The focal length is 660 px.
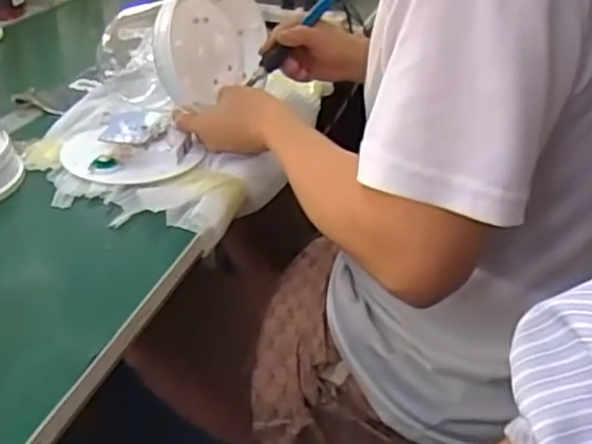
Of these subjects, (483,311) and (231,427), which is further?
(231,427)

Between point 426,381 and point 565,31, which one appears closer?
point 565,31

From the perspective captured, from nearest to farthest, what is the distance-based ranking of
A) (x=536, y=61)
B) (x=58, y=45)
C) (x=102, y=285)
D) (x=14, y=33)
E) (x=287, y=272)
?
(x=536, y=61) → (x=102, y=285) → (x=287, y=272) → (x=14, y=33) → (x=58, y=45)

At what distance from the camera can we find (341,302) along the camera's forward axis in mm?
699

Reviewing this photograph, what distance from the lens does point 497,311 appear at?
60.5cm

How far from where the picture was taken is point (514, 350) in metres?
0.298

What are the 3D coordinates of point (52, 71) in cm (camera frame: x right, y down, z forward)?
(-48.5, -29.9, 125.5)

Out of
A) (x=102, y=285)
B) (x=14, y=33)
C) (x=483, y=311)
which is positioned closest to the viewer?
(x=102, y=285)

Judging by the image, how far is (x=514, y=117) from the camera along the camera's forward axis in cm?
43.3

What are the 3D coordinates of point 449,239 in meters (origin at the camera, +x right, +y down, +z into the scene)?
(0.100, 0.010, 0.460)

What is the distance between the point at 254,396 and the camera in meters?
0.694

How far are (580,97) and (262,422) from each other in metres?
0.432

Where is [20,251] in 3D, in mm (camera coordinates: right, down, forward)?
(-236, 25, 552)

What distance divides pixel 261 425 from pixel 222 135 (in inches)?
11.67

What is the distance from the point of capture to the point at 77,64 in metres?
1.312

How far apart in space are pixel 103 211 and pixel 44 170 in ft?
0.327

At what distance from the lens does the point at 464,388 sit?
625 millimetres

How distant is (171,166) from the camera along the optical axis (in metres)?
0.648

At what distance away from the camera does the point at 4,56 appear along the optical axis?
1083 millimetres

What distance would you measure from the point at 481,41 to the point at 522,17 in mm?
27

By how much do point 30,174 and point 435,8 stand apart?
430mm

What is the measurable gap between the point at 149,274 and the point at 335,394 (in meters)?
0.250

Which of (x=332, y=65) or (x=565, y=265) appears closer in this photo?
(x=565, y=265)
